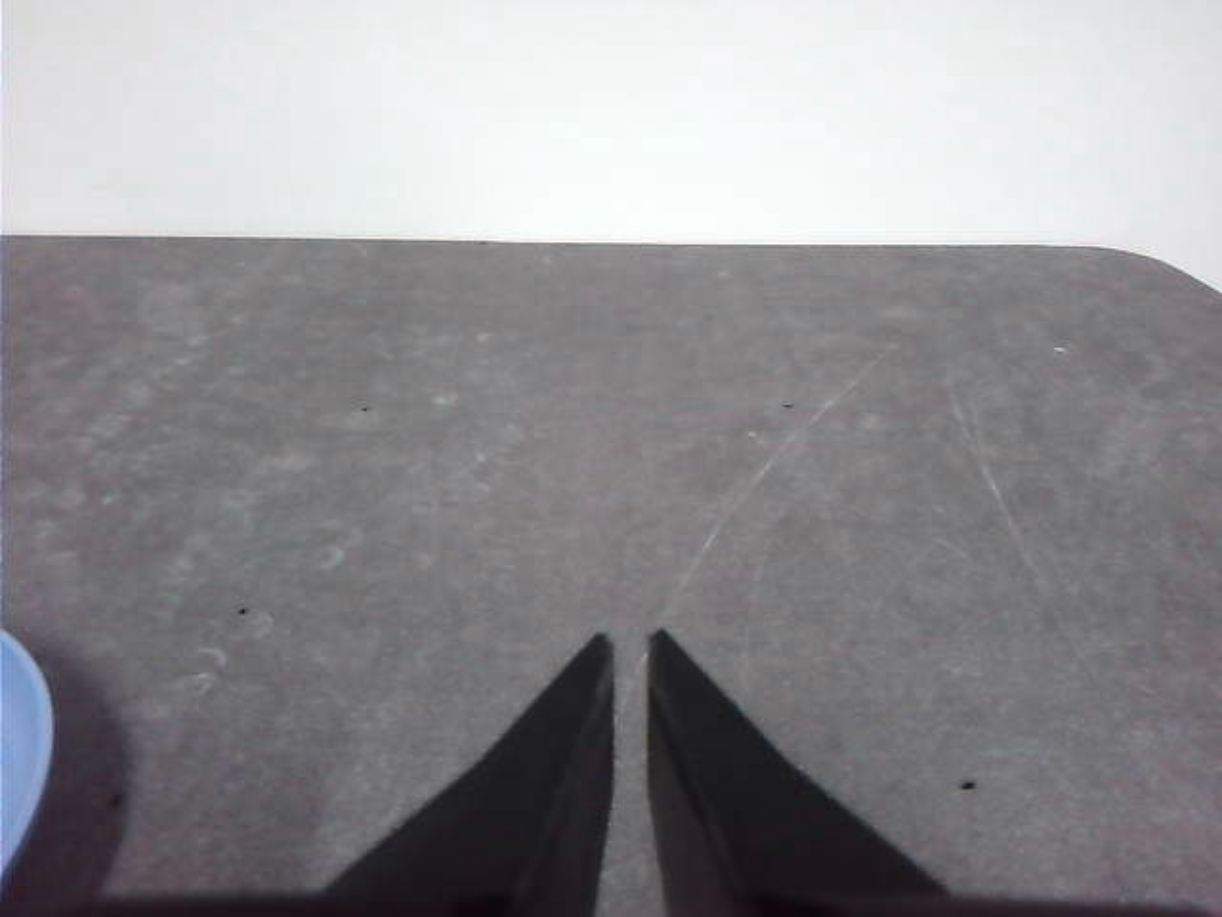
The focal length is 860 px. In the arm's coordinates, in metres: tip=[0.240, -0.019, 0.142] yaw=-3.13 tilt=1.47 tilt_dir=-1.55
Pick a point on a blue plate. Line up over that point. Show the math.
Blue plate: at (14, 747)
Spot straight below the gripper: below the image
Gap right in the image ≈ -0.176 m
Gap up in the image ≈ 0.082 m
Image right, in the arm's axes = (cos(yaw), sin(yaw)) = (cos(-3.13), sin(-3.13)) = (-1.000, -0.012)
Image up, in the arm's axes = (-sin(yaw), cos(yaw)) = (0.012, -1.000)
Move = gap right × image right + gap up × image up = -0.176 × (-1.000, -0.012) + 0.082 × (0.012, -1.000) = (0.177, -0.080) m
Target = tip + move = (0.240, -0.019) + (0.177, -0.080) = (0.417, -0.099) m
Length of the move = √(0.177² + (-0.080)²) = 0.194 m
Lined up to begin with (within 0.02 m)? 0.194 ≥ 0.02, so no
